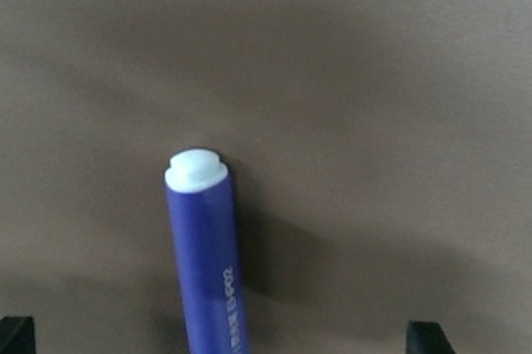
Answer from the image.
**Question:** How far is the purple pen near (x=198, y=180) from the end effector fingertips?
A: 9 cm B: 5 cm
**Answer:** B: 5 cm

